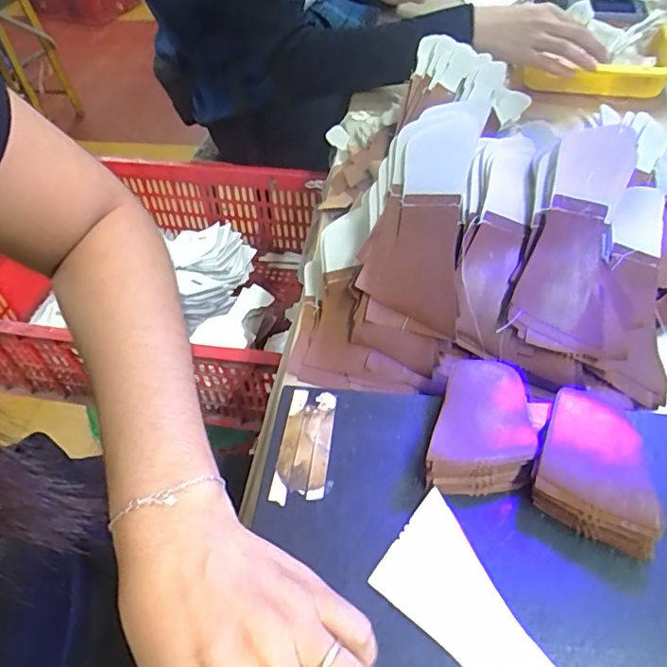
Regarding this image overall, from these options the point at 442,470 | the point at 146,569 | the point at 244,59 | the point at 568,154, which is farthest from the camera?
the point at 244,59

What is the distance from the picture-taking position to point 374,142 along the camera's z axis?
0.58 meters

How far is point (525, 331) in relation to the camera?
1.190 feet

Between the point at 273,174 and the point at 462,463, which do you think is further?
the point at 273,174

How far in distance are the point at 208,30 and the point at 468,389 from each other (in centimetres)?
71.9

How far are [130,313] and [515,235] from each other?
0.855ft

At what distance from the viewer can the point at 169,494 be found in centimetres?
24.4

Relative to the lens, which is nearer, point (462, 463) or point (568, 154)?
point (462, 463)

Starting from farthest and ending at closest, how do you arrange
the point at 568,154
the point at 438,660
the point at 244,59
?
the point at 244,59 > the point at 568,154 > the point at 438,660

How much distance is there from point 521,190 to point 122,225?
0.27 m

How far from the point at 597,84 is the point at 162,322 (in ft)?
2.10

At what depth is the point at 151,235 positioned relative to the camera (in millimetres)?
333

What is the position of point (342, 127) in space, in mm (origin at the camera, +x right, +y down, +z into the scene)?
(11, -251, 643)

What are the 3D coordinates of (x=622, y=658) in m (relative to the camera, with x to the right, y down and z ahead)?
(0.139, 0.156, 0.254)

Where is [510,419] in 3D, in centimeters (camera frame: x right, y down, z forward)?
(10.6, 5.2, 31.6)

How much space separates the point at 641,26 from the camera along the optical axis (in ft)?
2.31

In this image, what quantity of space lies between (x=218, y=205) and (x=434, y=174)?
677 millimetres

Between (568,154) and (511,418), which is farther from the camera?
(568,154)

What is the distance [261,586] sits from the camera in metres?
0.22

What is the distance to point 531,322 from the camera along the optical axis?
36.2 centimetres

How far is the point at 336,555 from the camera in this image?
290 mm

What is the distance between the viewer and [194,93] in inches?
35.12

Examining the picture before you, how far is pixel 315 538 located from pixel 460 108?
0.994 ft
